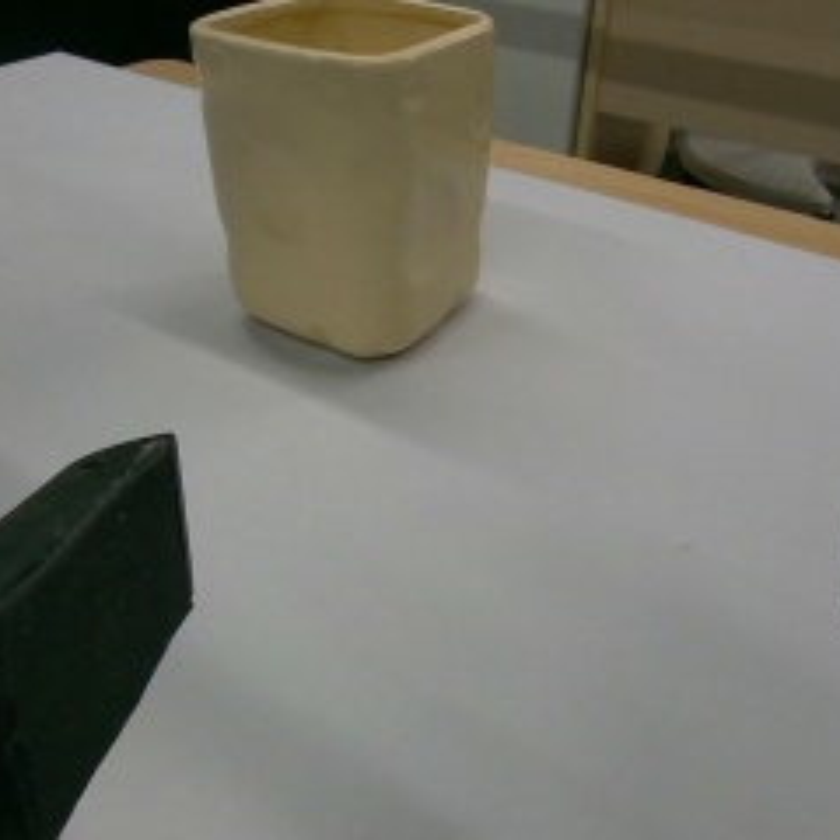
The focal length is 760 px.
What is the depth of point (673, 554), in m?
0.22
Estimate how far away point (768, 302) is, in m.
0.34
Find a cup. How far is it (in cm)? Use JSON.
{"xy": [348, 173], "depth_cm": 23.8}
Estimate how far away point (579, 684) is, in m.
0.19
